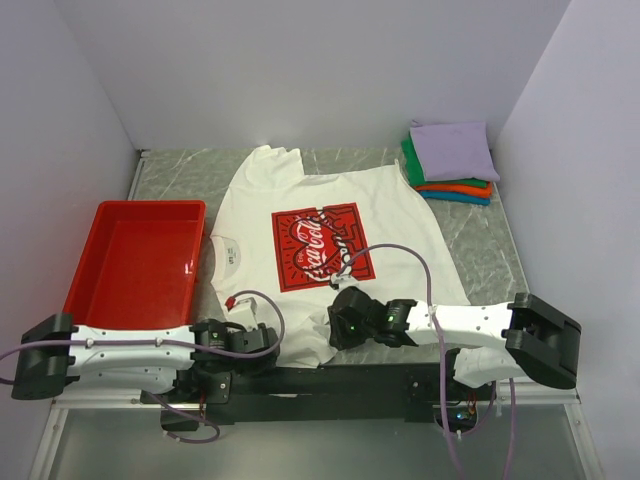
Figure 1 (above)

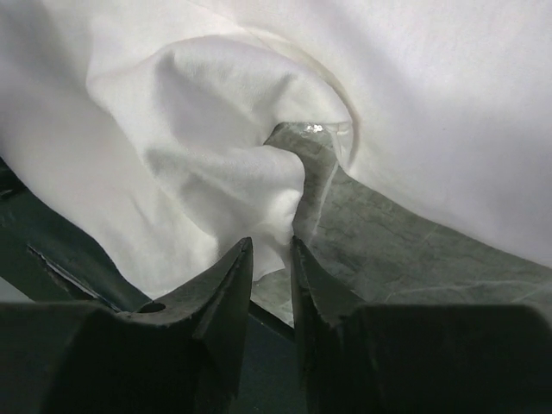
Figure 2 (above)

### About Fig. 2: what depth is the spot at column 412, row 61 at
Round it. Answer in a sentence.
The camera sees the spot at column 412, row 61 at a depth of 12 centimeters.

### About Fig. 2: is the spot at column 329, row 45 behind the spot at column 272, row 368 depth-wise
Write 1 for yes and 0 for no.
0

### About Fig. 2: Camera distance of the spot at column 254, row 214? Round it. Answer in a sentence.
From where the picture was taken, the spot at column 254, row 214 is about 14 centimeters away.

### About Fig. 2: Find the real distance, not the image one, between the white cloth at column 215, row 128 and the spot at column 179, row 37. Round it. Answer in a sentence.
The vector from the white cloth at column 215, row 128 to the spot at column 179, row 37 has a length of 5 centimeters.

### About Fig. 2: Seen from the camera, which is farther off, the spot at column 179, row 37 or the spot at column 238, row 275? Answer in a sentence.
Ranking the spot at column 179, row 37 and the spot at column 238, row 275 by depth, the farther comes out as the spot at column 179, row 37.

